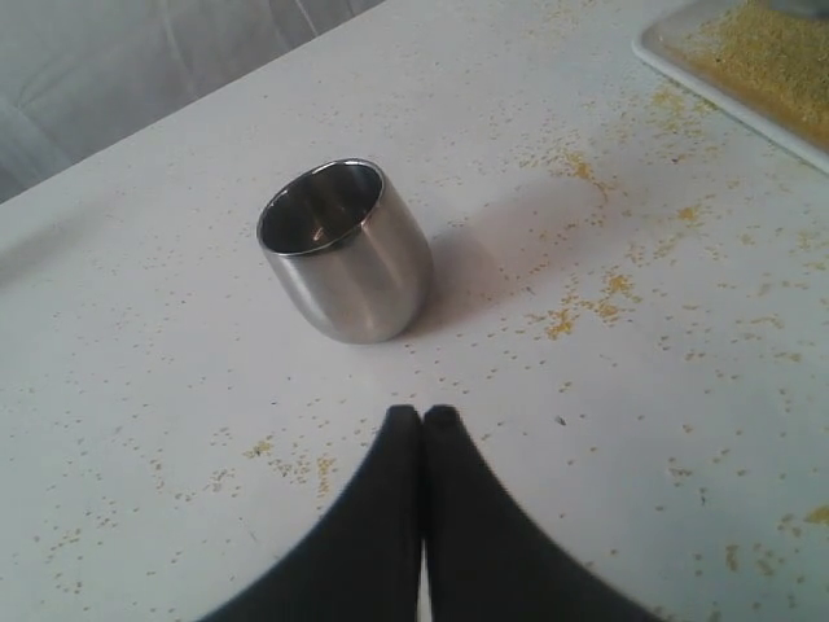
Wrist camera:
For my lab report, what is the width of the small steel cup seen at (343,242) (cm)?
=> I'd say 6.9 centimetres.
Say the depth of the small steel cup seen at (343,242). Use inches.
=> I'd say 10.9 inches.
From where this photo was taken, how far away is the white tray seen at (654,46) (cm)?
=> 42.7 centimetres or so.
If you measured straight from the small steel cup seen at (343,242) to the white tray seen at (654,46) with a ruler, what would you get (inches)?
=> They're about 11.0 inches apart.
